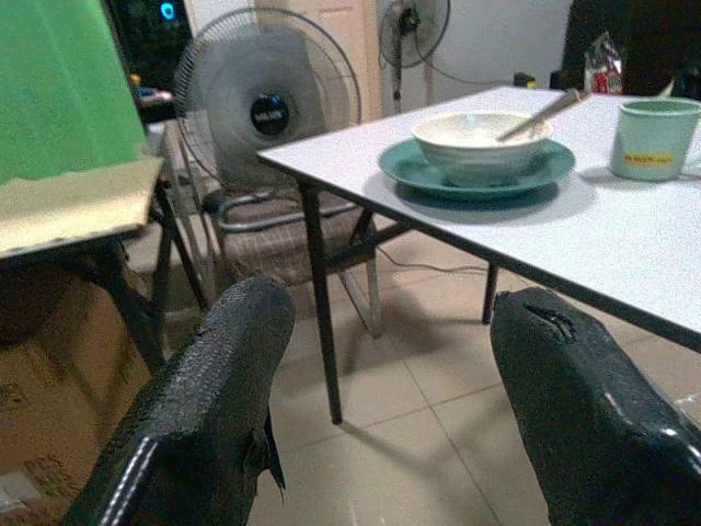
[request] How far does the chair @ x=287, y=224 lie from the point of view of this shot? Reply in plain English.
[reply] 115.9 cm from the camera.
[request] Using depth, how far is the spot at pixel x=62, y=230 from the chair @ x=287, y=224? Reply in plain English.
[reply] Just about 62.6 cm.
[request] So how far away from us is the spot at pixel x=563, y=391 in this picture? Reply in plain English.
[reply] 7.0 cm, roughly.
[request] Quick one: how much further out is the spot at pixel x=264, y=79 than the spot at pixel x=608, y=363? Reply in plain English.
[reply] by 99.0 cm
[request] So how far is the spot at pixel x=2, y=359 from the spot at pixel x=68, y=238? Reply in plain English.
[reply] Around 31.4 cm, point to point.
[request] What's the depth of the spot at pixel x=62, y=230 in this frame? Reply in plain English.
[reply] It's 56.9 cm away.
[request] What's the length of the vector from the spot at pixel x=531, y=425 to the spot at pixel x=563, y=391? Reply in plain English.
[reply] Close to 1.5 cm.
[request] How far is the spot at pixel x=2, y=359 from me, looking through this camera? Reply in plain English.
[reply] It's roughly 70.1 cm from the lens.
